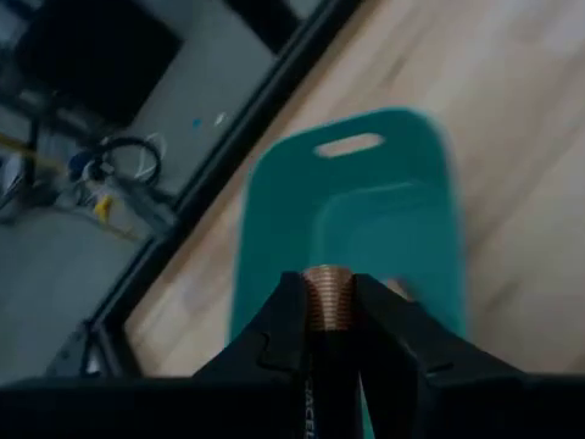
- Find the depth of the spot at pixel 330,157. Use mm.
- Around 217 mm
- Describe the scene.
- A dark gripper holds a black object with a copper-coloured end above a teal bin. The bin sits on a light wooden tabletop with a black frame along its edge. Beyond the edge is a grey floor with cables and other clutter.
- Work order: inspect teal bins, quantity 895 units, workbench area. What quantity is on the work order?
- 895 units
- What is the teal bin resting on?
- The teal bin is resting on a light wooden surface.
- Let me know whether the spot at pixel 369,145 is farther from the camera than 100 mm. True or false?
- True
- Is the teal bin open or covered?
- Open
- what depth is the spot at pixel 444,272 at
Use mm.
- Around 196 mm
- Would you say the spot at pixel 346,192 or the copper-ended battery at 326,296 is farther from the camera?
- The spot at pixel 346,192
